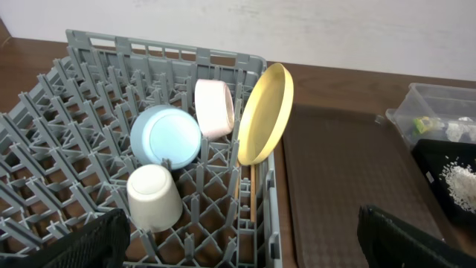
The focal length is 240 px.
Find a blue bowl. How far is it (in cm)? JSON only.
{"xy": [166, 134], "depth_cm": 37.8}
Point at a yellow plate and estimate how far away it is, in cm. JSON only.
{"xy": [265, 117], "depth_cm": 45.3}
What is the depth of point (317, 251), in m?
0.389
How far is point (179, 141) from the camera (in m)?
0.386
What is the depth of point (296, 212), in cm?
42.8
